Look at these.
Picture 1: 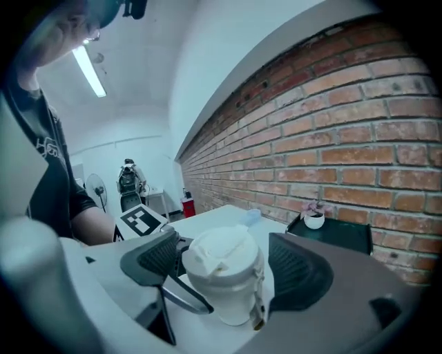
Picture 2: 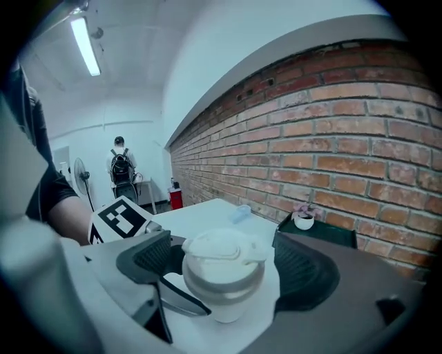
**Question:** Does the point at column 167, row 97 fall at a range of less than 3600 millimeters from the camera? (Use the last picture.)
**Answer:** Yes

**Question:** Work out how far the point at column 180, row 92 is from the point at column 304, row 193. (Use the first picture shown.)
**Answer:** The actual distance between the point at column 180, row 92 and the point at column 304, row 193 is close to 1538 millimeters.

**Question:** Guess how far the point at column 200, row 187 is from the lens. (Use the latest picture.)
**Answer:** The depth of the point at column 200, row 187 is 1066 millimeters.

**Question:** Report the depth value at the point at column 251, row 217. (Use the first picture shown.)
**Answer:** The depth of the point at column 251, row 217 is 467 millimeters.

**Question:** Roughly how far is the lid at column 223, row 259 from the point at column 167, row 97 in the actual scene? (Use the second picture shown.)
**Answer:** In the real scene, the lid at column 223, row 259 and the point at column 167, row 97 are separated by 2293 millimeters, point to point.

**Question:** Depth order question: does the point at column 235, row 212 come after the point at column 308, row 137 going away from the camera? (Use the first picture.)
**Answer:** Yes

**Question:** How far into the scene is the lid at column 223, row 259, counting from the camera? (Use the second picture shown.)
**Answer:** The lid at column 223, row 259 has a depth from the camera of 77 millimeters.

